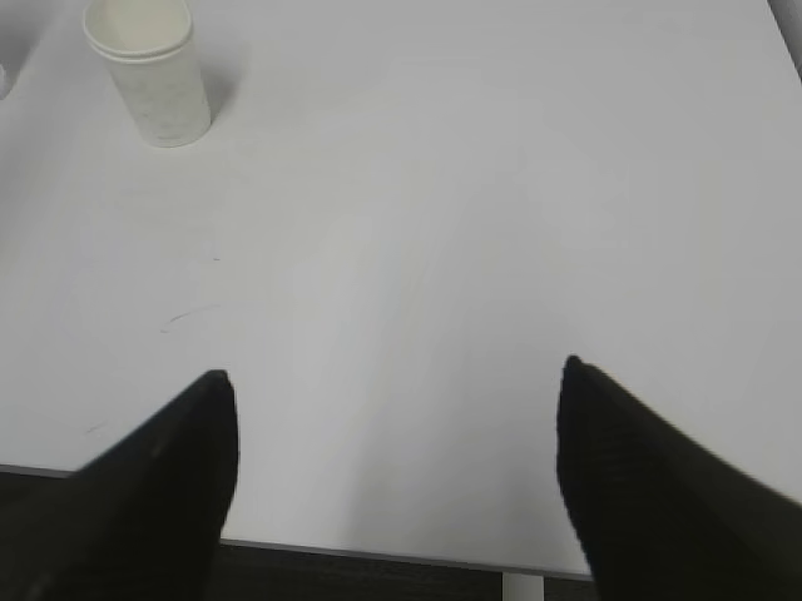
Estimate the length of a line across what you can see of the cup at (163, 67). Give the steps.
Actual size ≈ 5.3 cm
Opposite edges: (112, 78), (196, 61)
Size in the image = sqrt((196 - 112)^2 + (78 - 61)^2) = 86 px
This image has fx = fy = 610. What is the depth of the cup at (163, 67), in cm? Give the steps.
Depth = focal length * actual size / size in the image = 610 * 5.3 / 86 = 37.6 cm
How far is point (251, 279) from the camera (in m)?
0.39
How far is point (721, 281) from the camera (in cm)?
39.7
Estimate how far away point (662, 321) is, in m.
0.38
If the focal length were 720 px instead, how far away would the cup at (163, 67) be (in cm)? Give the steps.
Depth = focal length * actual size / size in the image = 720 * 5.3 / 86 = 44.4 cm
